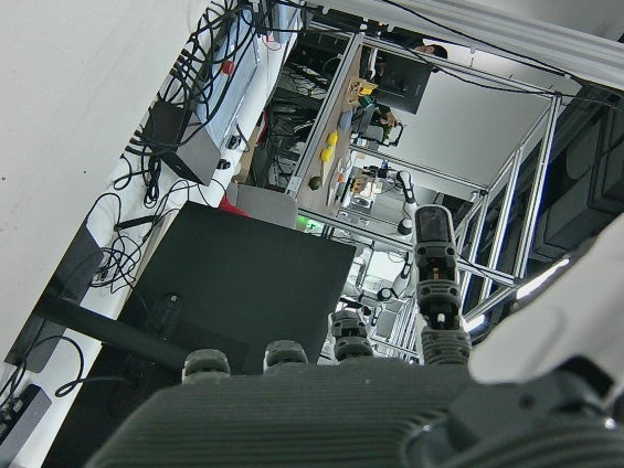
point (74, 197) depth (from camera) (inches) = 24.7
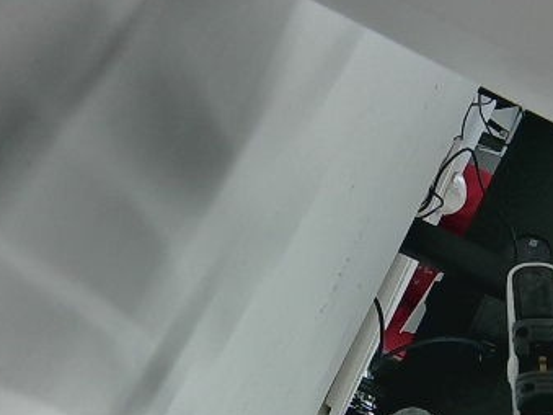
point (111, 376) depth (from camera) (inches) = 8.9
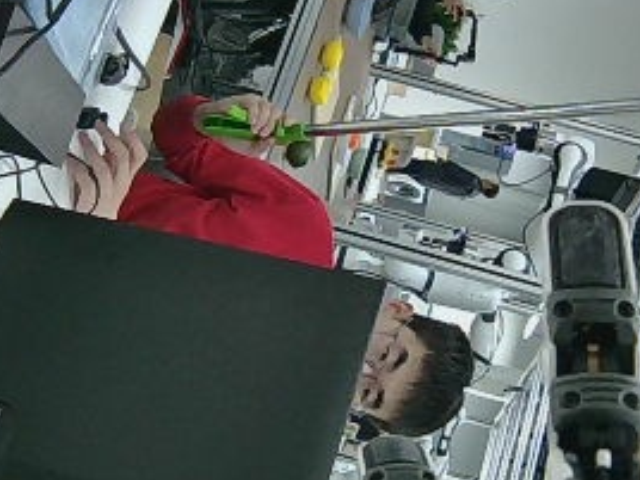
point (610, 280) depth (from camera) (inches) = 8.9
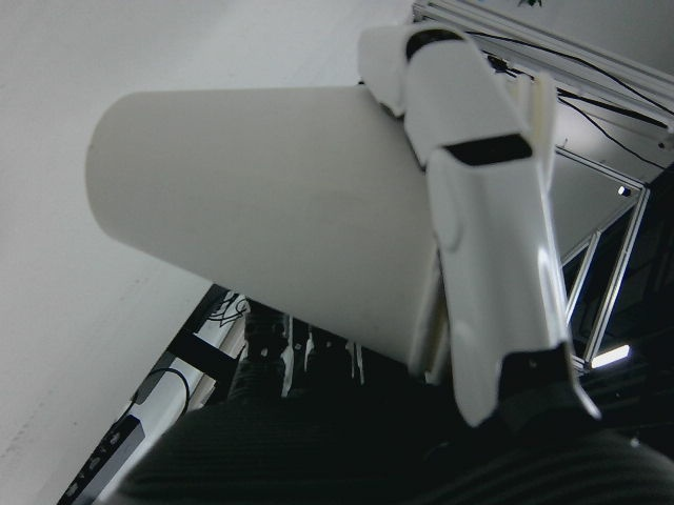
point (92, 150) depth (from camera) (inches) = 6.1
